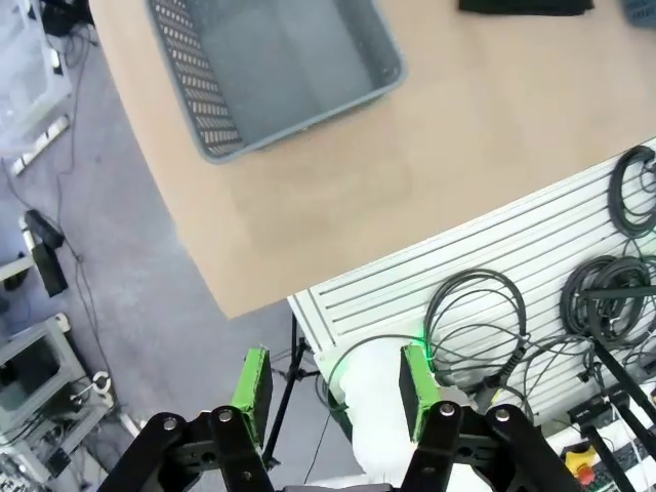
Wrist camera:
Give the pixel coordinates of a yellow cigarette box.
This image doesn't seem to have a yellow cigarette box in it.

